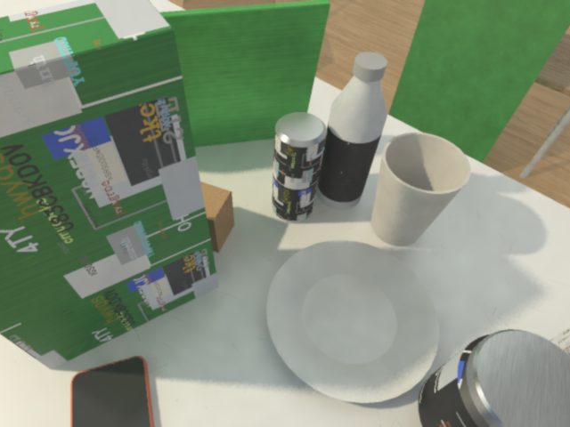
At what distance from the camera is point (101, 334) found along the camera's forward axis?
0.37 metres

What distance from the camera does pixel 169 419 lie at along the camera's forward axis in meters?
0.35

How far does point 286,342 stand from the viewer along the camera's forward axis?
389 millimetres

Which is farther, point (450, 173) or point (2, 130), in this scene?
point (450, 173)

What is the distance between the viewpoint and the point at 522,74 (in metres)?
1.45

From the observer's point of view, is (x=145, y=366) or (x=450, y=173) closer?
(x=145, y=366)

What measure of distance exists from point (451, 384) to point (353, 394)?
0.299 feet

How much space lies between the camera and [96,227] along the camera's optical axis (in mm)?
272

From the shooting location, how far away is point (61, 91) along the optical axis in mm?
194

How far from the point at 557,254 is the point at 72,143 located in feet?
1.72

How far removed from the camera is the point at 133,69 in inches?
8.12

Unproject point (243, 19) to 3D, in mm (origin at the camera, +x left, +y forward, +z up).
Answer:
(42, 396, 196)

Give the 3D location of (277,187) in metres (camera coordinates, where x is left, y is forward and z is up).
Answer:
(0.009, 0.455, 0.030)

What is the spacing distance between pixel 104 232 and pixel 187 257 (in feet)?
0.31

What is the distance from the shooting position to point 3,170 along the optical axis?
0.21 metres

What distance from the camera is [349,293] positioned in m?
0.44

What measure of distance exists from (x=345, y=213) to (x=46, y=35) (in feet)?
1.25

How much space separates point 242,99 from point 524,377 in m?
0.40

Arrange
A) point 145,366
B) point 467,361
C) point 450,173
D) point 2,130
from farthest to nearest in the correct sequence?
point 450,173, point 145,366, point 467,361, point 2,130

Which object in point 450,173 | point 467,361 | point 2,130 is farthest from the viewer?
point 450,173

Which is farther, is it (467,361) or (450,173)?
(450,173)

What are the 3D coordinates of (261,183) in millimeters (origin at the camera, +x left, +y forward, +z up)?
(33, 533, 40)

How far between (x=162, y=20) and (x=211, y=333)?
0.985 feet
